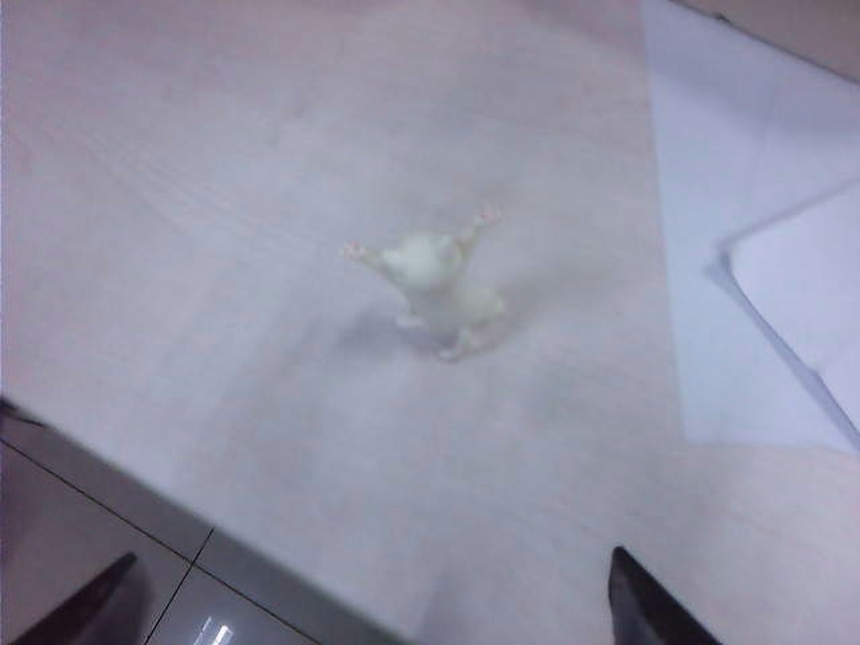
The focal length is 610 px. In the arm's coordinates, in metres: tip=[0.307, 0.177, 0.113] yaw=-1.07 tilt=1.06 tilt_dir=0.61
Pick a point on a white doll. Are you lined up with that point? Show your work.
White doll: pixel (425, 265)
Where the gripper would land if lowered vertically: (463, 603)
Gap right in the image ≈ -0.003 m
Gap up in the image ≈ 0.077 m
Image right, in the arm's axes = (cos(yaw), sin(yaw)) = (cos(-1.07), sin(-1.07)) = (0.480, -0.877)
Image up, in the arm's axes = (-sin(yaw), cos(yaw)) = (0.877, 0.480)
Move = gap right × image right + gap up × image up = -0.003 × (0.480, -0.877) + 0.077 × (0.877, 0.480) = (0.066, 0.040) m
Target = tip + move = (0.307, 0.177) + (0.066, 0.040) = (0.373, 0.217) m
Distance to move = √(0.066² + 0.040²) = 0.077 m
Lined up (within 0.02 m)? 0.077 ≥ 0.02, so no
